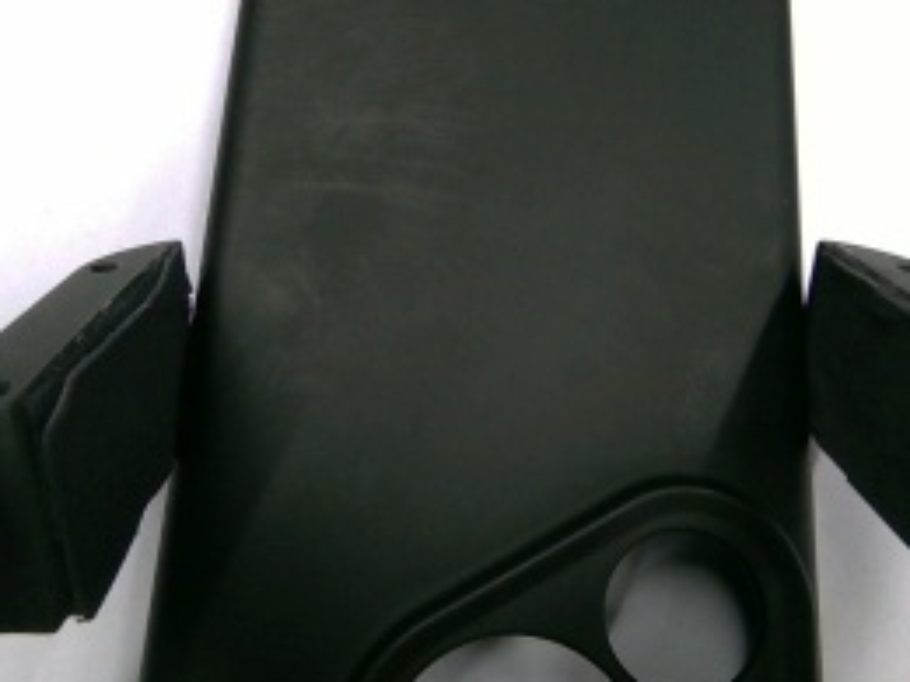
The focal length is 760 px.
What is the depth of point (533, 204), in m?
0.092
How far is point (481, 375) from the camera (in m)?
0.086
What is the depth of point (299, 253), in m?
0.089
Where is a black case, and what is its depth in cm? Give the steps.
Location: (495, 372)
Edges: (201, 283), (796, 283)
Size in the image = 796 − 201 = 595 px
Real size ≈ 7.0 cm
Distance = focal length × real size ÷ size in the image = 760 × 7.0 ÷ 595 = 8.9 cm
